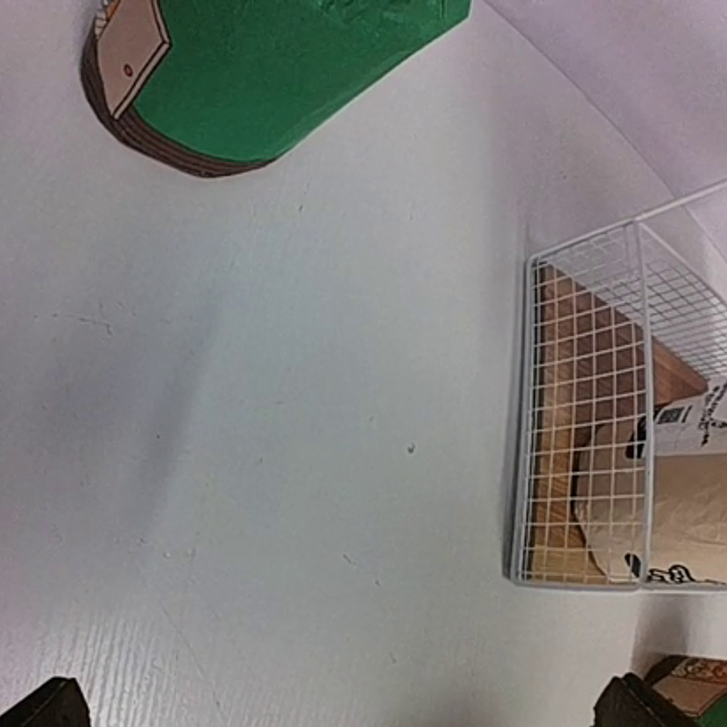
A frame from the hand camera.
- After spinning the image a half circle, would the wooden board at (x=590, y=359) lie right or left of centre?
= left
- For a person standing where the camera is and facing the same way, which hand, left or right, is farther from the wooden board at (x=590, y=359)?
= left
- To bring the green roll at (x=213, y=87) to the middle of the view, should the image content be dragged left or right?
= right
